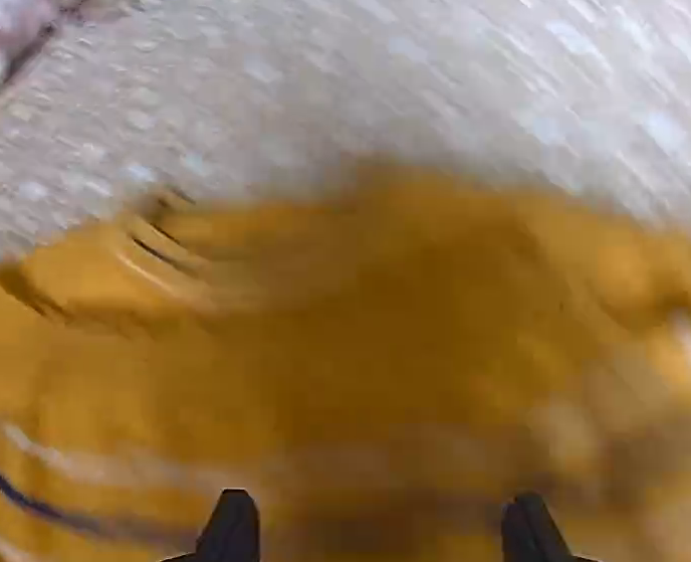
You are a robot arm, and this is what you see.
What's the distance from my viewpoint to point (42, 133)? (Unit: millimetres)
about 442 mm
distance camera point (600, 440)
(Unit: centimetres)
about 15.3 cm
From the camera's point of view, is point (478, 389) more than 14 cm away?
yes
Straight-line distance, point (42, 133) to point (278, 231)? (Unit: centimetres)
about 29.8 cm
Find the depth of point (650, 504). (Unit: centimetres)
about 13.8 cm
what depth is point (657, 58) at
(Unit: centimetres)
about 30.0 cm
